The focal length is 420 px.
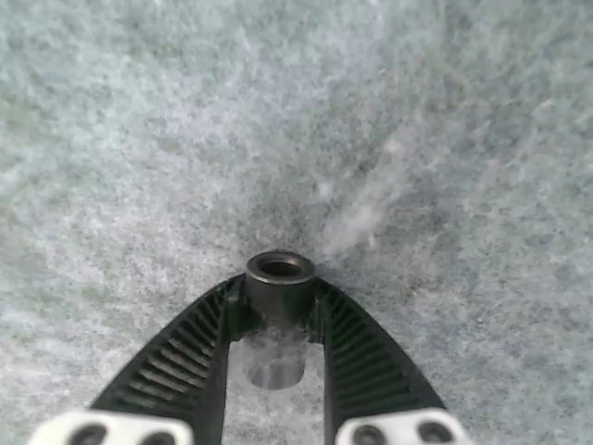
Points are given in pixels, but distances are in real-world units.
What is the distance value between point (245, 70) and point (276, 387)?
0.279 ft

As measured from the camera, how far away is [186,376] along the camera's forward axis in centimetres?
8.6

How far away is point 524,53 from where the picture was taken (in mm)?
96

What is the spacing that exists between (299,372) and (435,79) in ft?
0.281

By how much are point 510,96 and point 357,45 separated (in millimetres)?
39

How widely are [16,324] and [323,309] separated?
3.73 inches

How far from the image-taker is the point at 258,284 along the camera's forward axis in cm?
10.3

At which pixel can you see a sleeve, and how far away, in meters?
(279, 300), 0.105 meters

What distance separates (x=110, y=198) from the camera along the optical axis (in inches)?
4.43

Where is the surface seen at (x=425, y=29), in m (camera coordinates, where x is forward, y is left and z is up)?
(0.095, -0.027, 0.044)

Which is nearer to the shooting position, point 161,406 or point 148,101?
point 161,406

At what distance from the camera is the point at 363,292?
0.396 ft

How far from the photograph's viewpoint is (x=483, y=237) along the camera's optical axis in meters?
0.114

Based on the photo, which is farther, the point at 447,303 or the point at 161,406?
the point at 447,303

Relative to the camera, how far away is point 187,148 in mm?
107

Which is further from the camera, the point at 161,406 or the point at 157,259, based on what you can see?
the point at 157,259

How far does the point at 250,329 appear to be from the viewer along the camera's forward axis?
0.113 m

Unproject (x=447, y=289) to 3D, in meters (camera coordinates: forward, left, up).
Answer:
(0.120, -0.041, -0.019)
